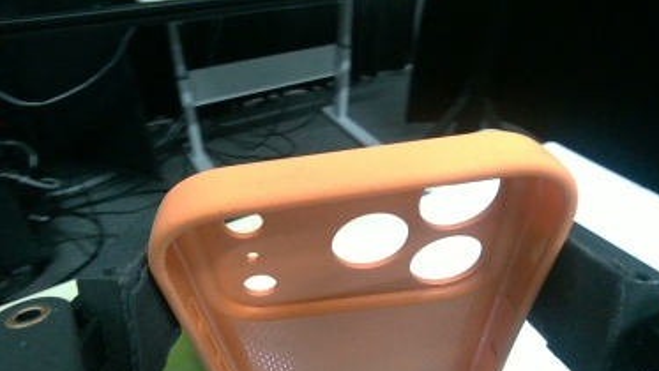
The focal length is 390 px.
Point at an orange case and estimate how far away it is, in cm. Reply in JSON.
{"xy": [371, 334], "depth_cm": 9.5}
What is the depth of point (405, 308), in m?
0.090
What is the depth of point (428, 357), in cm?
10.8
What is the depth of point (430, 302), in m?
0.090
